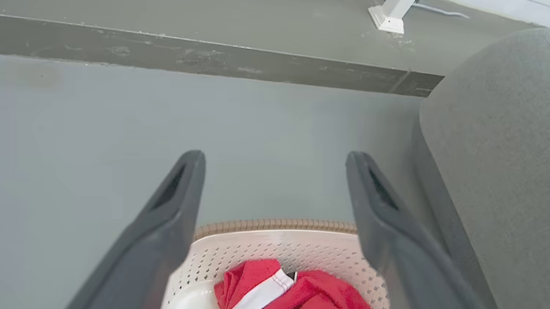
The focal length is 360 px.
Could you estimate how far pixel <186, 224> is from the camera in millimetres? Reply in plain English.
I'd say 91 mm.

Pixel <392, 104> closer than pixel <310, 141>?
no

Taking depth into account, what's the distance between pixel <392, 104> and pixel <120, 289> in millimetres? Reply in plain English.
I'd say 773 mm.

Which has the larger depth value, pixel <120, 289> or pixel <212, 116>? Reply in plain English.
It would be pixel <212, 116>.

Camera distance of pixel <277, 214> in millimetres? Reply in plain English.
The depth is 538 mm.

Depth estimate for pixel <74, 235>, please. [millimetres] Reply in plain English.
The camera is 427 mm from pixel <74, 235>.

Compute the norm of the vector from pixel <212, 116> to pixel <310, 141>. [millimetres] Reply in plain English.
About 180 mm.

